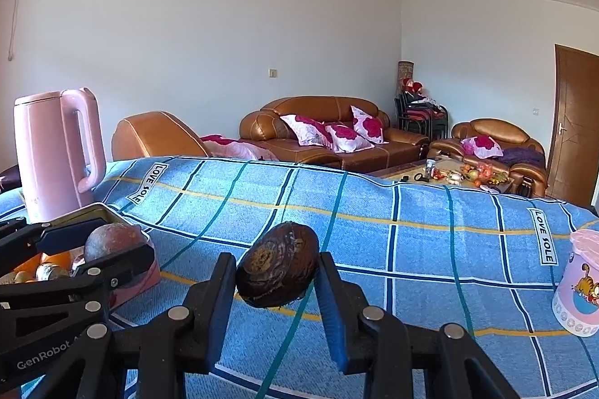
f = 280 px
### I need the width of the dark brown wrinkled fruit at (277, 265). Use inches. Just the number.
1.7

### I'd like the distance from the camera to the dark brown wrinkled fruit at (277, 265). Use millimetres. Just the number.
107

